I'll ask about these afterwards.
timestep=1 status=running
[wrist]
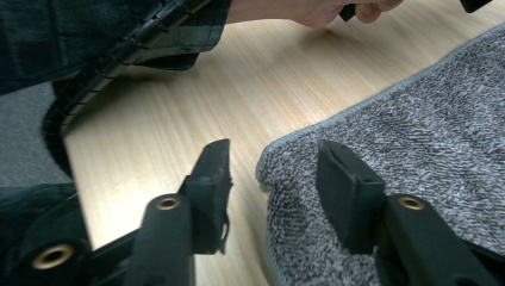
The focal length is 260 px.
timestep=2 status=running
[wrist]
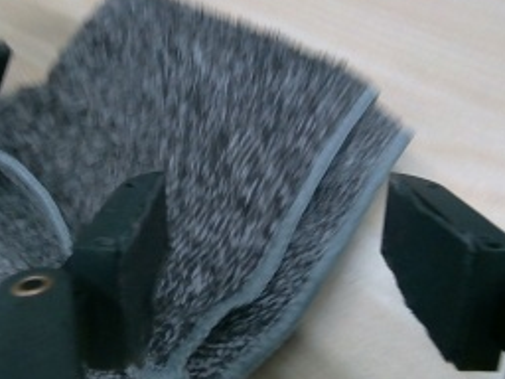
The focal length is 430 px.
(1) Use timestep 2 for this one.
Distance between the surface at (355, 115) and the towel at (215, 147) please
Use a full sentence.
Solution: A string stretched from the surface at (355, 115) to the towel at (215, 147) would measure 5.2 cm.
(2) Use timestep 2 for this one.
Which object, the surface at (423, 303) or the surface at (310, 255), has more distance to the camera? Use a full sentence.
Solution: When the surface at (423, 303) and the surface at (310, 255) are compared by camera distance, the farther is the surface at (310, 255).
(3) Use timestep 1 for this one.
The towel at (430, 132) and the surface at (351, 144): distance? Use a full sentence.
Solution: The distance from the towel at (430, 132) to the surface at (351, 144) is 5.3 cm.
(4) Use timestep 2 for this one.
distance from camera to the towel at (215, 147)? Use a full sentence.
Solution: The z-distance from the camera to the towel at (215, 147) is 15.7 cm.
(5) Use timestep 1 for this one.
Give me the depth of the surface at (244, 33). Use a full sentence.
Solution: The z-distance from the camera to the surface at (244, 33) is 20.4 cm.
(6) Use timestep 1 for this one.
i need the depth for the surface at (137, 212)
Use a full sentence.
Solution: The distance from the camera to the surface at (137, 212) is 13.6 cm.
